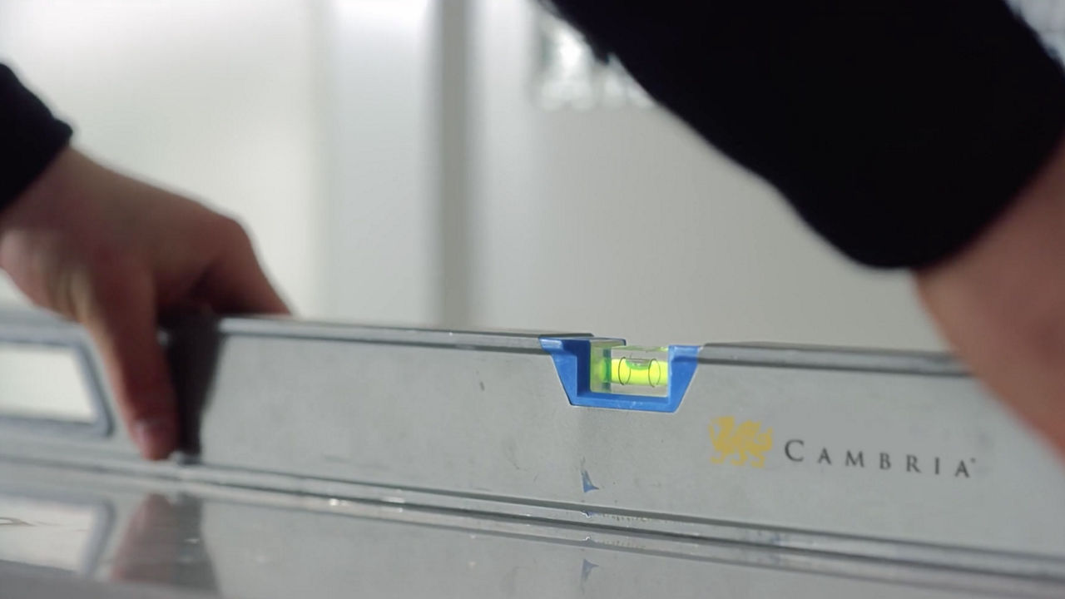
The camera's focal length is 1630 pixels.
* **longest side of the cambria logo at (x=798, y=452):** 8.7 cm.
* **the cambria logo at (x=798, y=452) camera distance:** 54.5 cm.
